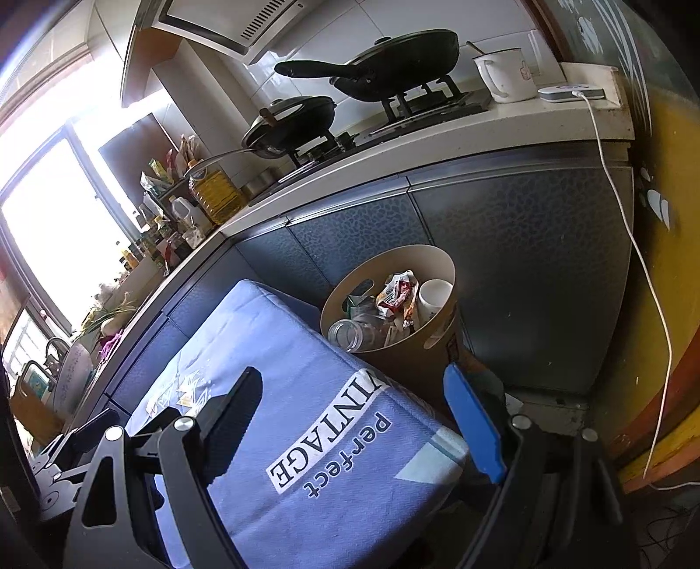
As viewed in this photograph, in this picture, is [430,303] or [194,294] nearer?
[430,303]

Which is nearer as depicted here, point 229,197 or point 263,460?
point 263,460

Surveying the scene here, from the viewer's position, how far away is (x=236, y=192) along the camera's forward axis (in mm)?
1093

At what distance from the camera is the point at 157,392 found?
0.448 metres

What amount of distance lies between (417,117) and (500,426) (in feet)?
1.793

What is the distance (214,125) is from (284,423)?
138.7cm

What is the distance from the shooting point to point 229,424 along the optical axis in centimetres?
8.3

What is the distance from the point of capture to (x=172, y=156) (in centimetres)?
100.9

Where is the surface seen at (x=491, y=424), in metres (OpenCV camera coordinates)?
(0.046, 0.042, 0.072)

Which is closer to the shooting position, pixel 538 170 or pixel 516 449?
pixel 516 449

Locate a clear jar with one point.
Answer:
[350, 335]

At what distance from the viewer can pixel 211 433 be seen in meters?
0.072

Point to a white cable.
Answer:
(646, 272)

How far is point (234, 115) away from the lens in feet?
3.237

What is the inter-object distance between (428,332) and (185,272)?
85.6 centimetres

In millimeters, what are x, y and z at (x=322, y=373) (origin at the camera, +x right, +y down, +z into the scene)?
(-31, 80, 269)

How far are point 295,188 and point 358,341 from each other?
39.1 centimetres

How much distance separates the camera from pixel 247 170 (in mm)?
1151

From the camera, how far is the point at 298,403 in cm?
26.2
